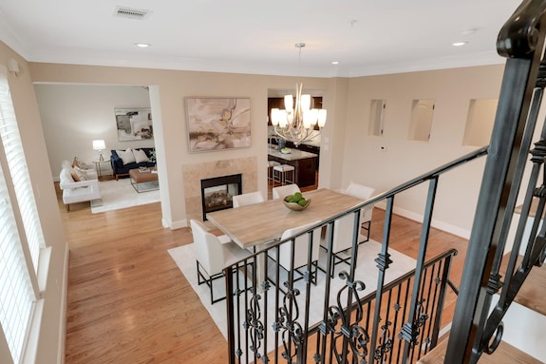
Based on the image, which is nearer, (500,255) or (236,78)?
(500,255)

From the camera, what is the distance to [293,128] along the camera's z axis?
3.78 m

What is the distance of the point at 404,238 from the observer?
4.84 m

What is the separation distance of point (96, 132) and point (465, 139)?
29.2 feet

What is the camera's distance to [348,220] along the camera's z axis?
3483 millimetres

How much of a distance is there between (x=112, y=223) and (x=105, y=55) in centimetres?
290

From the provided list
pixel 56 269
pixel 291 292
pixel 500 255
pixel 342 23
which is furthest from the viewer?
pixel 56 269

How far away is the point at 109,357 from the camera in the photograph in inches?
100

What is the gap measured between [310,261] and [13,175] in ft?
7.82

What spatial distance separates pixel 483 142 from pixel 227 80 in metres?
4.43

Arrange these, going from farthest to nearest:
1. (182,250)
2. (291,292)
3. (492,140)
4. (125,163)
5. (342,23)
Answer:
(125,163), (182,250), (342,23), (291,292), (492,140)

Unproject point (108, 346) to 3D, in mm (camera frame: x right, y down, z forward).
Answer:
(-1514, 1512, 2658)

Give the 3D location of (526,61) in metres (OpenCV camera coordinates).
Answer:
(0.48, -0.23, 0.57)

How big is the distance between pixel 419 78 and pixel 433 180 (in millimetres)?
4904

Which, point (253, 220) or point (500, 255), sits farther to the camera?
point (253, 220)

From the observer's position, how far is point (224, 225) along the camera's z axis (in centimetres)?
342

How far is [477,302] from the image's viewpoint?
0.74 metres

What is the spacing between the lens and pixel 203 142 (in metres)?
5.03

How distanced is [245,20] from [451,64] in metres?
3.65

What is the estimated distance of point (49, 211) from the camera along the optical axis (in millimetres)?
3395

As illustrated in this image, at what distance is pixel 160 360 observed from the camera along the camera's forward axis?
2.53 metres

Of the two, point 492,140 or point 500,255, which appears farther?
point 500,255

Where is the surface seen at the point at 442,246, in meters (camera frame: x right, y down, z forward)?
(2.58, 0.99, 4.54)
